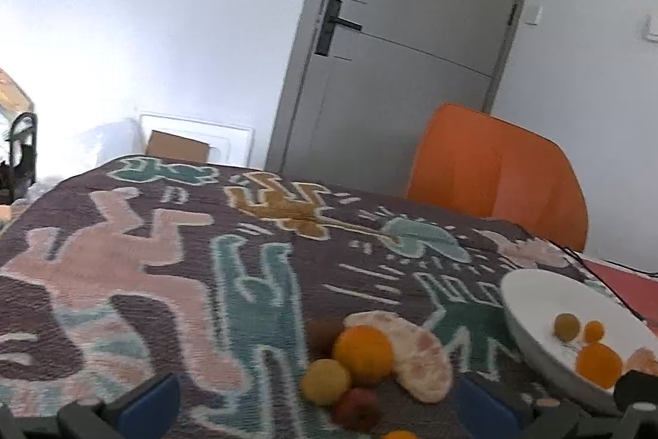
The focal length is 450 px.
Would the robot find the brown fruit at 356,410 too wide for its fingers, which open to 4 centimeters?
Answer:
no
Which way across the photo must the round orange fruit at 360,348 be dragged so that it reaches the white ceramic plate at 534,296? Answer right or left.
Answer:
right
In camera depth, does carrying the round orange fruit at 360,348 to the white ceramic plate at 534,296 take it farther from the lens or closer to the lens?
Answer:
farther
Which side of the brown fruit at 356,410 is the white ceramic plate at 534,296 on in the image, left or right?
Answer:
right
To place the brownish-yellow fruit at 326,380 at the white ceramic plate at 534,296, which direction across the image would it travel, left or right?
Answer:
right
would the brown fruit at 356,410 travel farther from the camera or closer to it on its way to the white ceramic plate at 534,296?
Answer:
farther
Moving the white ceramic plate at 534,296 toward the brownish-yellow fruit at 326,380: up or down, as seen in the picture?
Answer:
down
